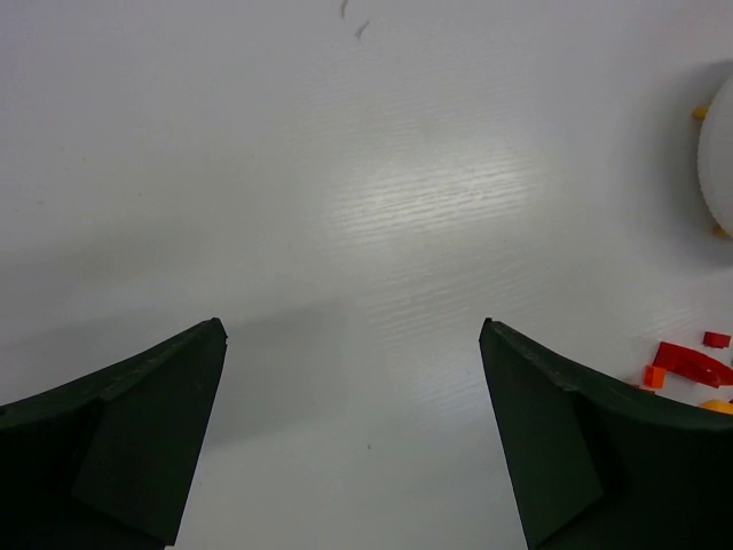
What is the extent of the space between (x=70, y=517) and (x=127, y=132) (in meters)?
0.223

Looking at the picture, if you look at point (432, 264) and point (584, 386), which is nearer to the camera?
point (584, 386)

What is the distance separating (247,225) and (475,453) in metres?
0.213

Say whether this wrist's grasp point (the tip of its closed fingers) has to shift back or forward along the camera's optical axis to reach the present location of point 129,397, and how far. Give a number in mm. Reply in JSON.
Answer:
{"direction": "back", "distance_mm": 58}

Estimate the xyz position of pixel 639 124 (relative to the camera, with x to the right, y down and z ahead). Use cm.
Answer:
(19.0, -10.6, 31.4)

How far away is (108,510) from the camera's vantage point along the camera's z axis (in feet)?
0.276

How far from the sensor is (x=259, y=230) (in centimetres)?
26.3

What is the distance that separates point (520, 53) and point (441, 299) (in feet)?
0.552

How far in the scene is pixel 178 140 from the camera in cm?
25.0

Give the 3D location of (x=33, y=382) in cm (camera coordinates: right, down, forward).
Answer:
(-18.5, 5.9, 24.3)

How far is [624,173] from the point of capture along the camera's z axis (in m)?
0.314

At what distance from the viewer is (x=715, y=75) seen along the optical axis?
0.324 meters

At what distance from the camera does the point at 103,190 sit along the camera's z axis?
24.3 cm

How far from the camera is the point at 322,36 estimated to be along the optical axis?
0.262 m

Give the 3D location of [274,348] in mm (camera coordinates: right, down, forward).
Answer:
(-58, 45, 270)

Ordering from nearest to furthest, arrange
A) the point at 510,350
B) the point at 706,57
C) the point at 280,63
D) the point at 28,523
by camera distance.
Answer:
1. the point at 28,523
2. the point at 510,350
3. the point at 280,63
4. the point at 706,57

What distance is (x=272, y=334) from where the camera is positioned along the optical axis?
0.269 meters

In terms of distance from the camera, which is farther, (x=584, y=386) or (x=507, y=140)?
(x=507, y=140)

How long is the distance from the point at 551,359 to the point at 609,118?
0.884 feet

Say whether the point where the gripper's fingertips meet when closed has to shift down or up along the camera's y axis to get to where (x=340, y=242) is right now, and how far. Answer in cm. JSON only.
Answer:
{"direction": "up", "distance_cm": 3.8}

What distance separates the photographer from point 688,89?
0.320 meters

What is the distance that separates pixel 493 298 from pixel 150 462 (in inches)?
9.45

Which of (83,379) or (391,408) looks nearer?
(83,379)

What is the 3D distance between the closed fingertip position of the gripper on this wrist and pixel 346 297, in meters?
0.129

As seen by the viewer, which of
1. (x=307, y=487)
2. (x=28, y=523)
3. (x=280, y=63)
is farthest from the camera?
(x=307, y=487)

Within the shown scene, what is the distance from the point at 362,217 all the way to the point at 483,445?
17.6 centimetres

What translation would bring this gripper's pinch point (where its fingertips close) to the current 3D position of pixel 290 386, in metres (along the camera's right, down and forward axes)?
(-0.043, 0.050, 0.125)
